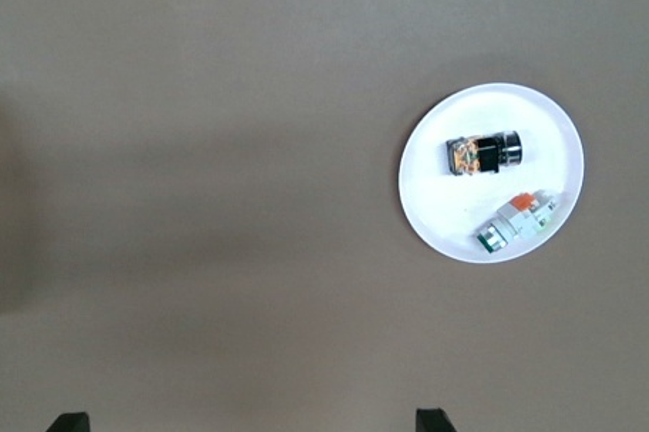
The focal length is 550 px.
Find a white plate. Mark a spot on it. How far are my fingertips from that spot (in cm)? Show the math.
Where the fingertips would meet: at (253, 421), depth ≈ 16.4 cm
White plate: at (446, 205), depth ≈ 57.6 cm
Ahead = object depth - fingertip depth = 57.6 - 16.4 = 41.2 cm
Right of the fingertips ≈ 17.4 cm
Down from the fingertips ≈ -7.6 cm
Total distance = sqrt(ahead^2 + right^2 + down^2) = sqrt(41.2^2 + 17.4^2 + (-7.6)^2) = 45.4 cm
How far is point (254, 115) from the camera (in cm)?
56.3
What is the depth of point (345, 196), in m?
0.58
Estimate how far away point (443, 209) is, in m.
0.58
